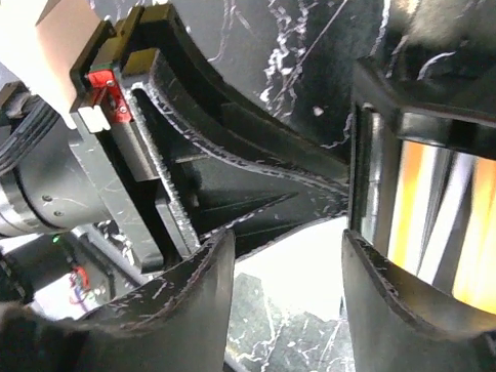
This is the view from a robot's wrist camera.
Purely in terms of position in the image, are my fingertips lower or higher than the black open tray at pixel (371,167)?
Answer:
Lower.
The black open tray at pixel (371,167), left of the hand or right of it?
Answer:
Right.
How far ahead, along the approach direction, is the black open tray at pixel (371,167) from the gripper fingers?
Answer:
2.7cm.
